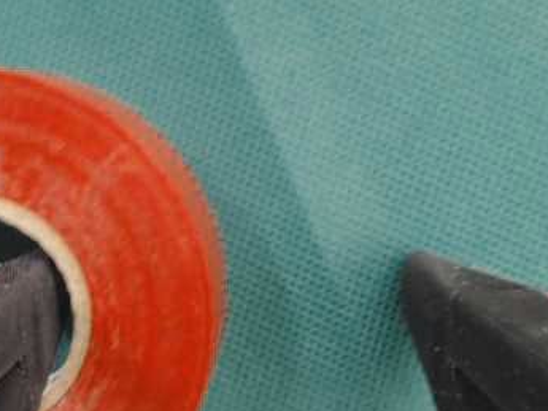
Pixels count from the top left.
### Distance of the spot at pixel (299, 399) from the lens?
About 17.0 centimetres

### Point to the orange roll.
(142, 297)

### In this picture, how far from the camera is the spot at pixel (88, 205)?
About 14.9 centimetres

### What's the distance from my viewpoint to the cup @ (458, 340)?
Not in the image

